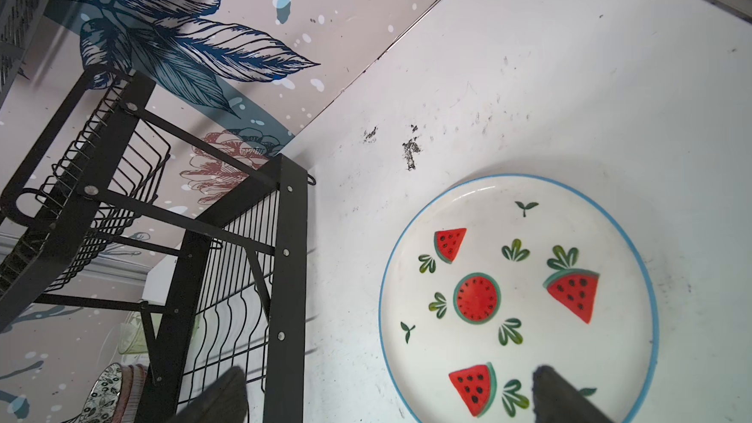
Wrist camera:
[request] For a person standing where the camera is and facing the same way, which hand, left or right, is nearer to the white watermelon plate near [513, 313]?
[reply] right
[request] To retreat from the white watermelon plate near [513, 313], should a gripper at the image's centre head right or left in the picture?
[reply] left
